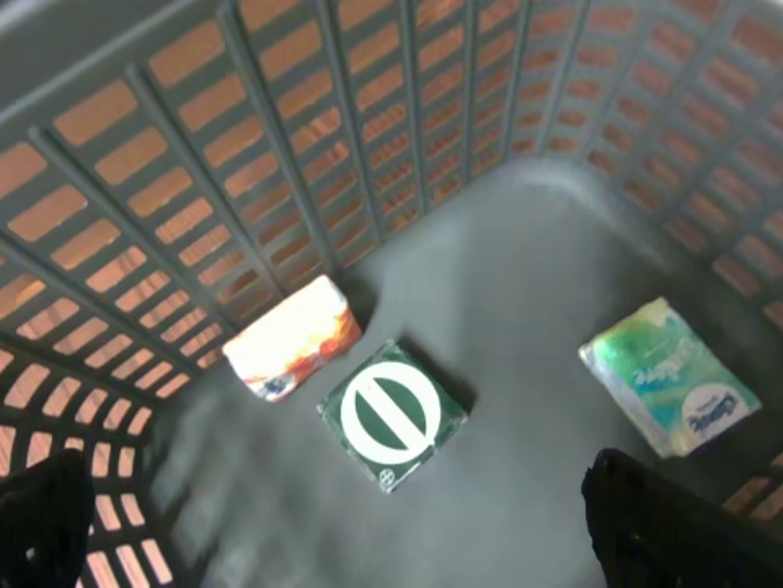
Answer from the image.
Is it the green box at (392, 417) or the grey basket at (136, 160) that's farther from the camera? the green box
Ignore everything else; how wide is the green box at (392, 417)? 62 mm
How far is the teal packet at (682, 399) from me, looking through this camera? 273 mm
